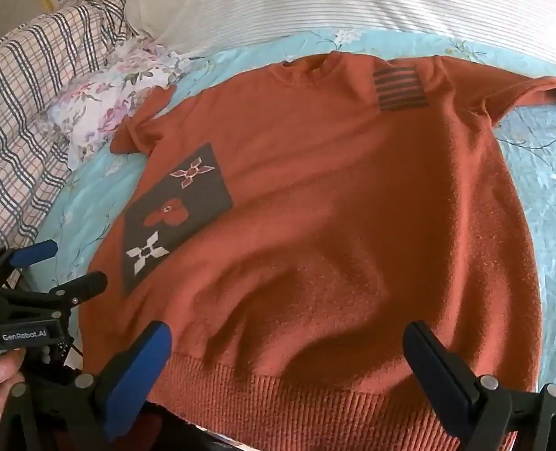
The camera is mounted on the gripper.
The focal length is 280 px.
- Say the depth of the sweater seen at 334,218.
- It's 21.4 centimeters away.
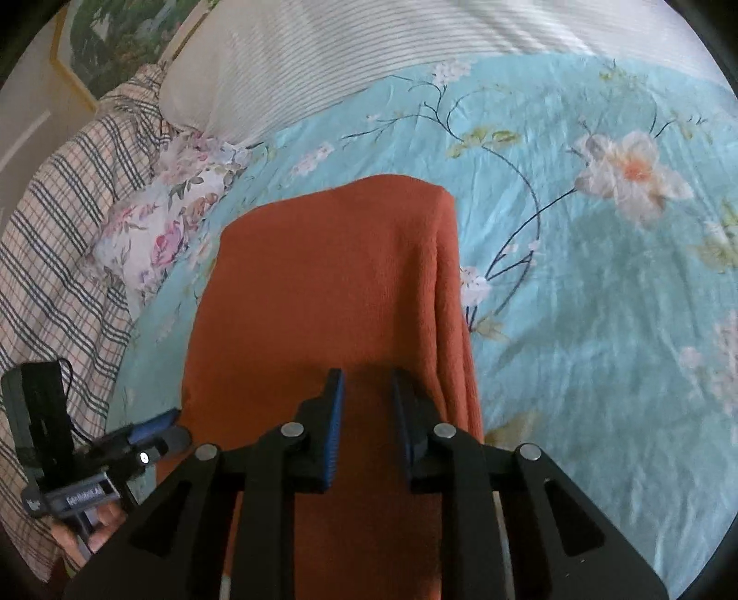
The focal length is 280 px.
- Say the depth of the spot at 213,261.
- It's 36.7 centimeters away.
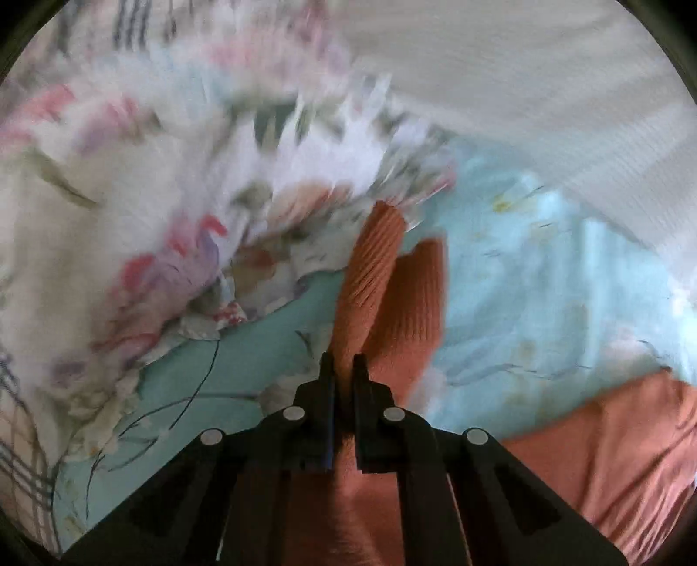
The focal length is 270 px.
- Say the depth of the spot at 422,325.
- It's 15.3 centimeters away.
